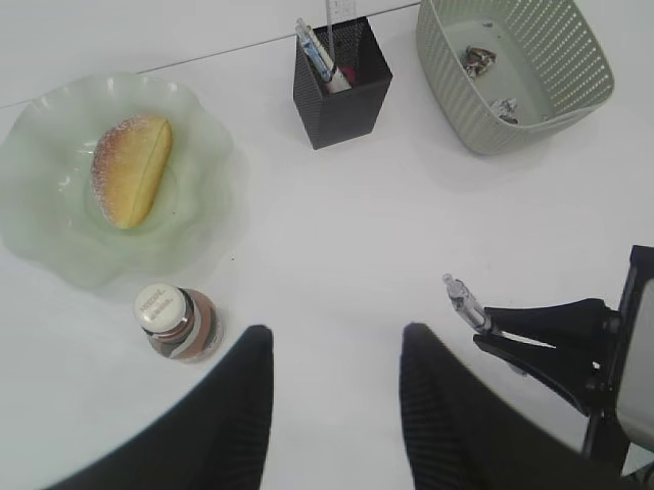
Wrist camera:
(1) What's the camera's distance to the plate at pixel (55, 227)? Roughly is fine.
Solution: 48 cm
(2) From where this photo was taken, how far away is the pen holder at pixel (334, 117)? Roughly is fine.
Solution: 50 cm
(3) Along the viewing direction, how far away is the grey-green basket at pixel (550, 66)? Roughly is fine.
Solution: 59 cm
